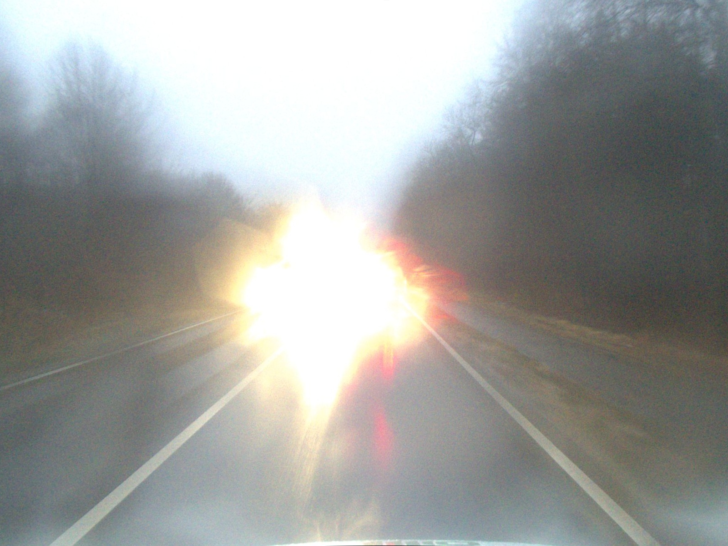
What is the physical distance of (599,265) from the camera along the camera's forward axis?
31308 mm

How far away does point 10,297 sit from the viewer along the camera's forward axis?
24.9m

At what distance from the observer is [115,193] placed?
3278 centimetres

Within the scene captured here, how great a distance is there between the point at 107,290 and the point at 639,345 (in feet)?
71.1

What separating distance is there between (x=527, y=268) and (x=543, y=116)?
18990 mm

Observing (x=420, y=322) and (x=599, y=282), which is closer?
(x=420, y=322)

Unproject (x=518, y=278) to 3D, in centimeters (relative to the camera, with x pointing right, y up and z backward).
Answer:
(1006, -37, -4740)

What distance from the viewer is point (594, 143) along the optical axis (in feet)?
94.4

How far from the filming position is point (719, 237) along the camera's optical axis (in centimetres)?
2057

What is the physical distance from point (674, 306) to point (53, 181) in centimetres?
2499

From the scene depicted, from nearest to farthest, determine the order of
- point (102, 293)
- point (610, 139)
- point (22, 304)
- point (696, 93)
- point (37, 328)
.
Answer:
point (696, 93) < point (37, 328) < point (22, 304) < point (610, 139) < point (102, 293)

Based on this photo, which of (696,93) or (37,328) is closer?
(696,93)

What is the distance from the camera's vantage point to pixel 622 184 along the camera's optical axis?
30682 mm

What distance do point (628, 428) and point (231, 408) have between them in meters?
4.35

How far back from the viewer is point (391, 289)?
21.4 metres

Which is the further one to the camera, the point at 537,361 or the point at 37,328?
the point at 37,328

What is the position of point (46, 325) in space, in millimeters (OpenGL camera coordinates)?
(-10672, -1686, -24974)

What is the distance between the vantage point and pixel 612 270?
102 feet

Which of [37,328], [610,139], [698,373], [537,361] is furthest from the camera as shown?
[610,139]

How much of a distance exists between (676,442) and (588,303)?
26.1 m

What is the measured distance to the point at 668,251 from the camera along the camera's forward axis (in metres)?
27.8

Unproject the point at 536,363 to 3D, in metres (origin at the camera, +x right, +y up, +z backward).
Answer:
(2.91, -1.47, -12.36)

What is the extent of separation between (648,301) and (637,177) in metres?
4.38
